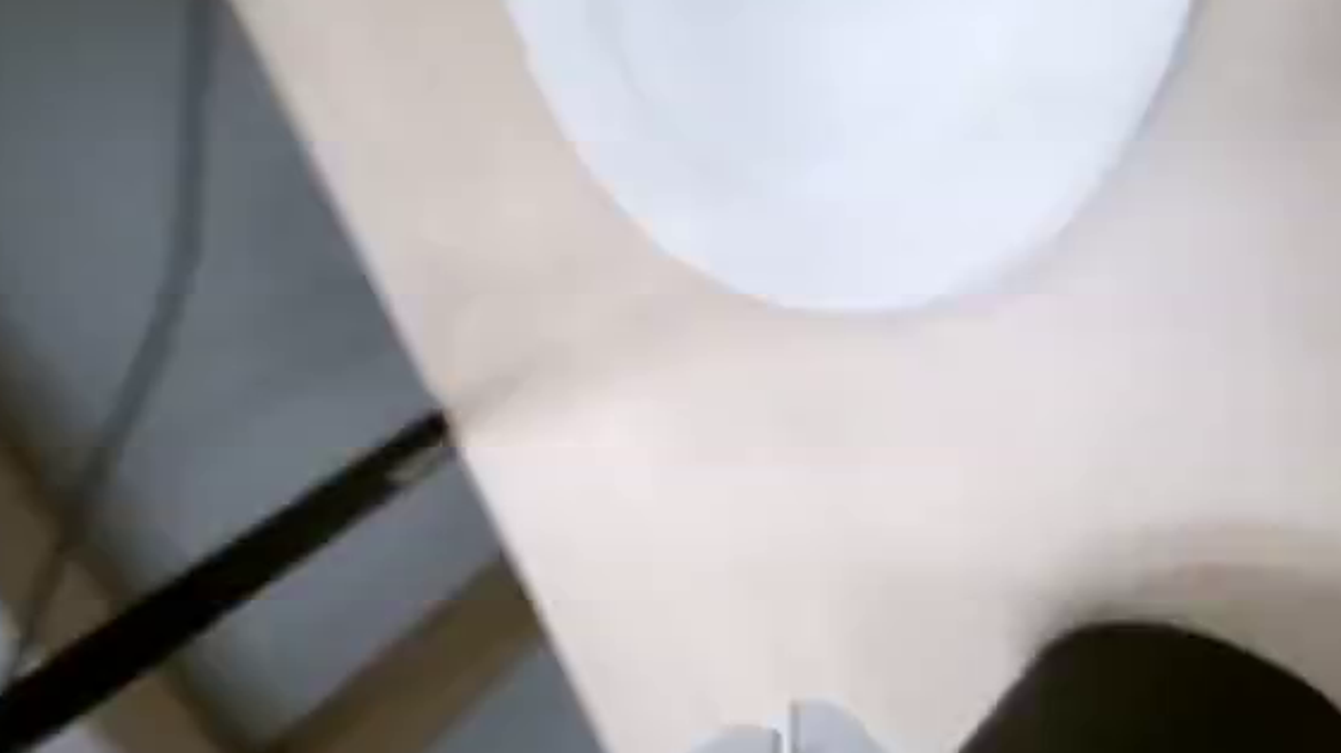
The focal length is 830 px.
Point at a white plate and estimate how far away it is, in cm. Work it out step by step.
Pixel: (844, 13)
Edges: (527, 54), (1174, 54)
Apparent span = 1174 - 527 = 647 px
True span ≈ 16.1 cm
Depth = focal length · true span / apparent span = 830 · 16.1 / 647 = 20.7 cm
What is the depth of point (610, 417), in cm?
32.1
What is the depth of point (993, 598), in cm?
25.8
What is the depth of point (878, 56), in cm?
19.8
